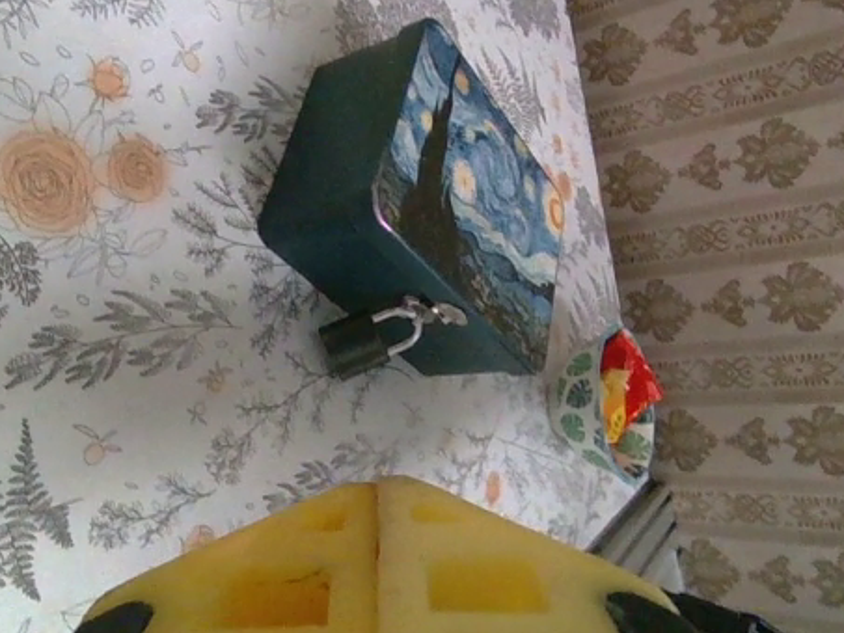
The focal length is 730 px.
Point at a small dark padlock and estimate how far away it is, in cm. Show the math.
Location: (354, 347)
Endpoints: (329, 355), (454, 305)
Size in the image = sqrt((454 - 329)^2 + (355 - 305)^2) = 135 px
Actual size ≈ 6.8 cm
Depth = focal length * actual size / size in the image = 730 * 6.8 / 135 = 36.8 cm
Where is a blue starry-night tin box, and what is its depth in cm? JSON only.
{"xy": [414, 207], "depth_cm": 33.4}
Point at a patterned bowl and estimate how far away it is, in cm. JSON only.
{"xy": [574, 399], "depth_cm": 54.4}
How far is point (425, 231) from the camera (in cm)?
33.8
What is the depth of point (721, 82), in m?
0.726
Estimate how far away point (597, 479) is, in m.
0.637
